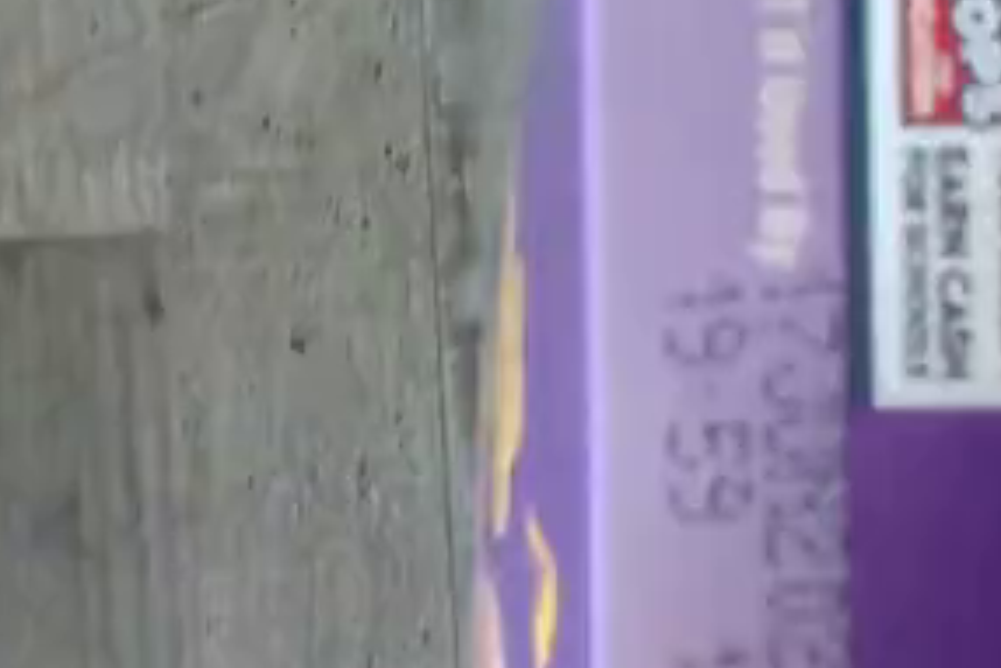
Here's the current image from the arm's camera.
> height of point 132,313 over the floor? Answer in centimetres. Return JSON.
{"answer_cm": 0.0}
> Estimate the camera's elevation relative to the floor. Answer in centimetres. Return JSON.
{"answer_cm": 45.6}
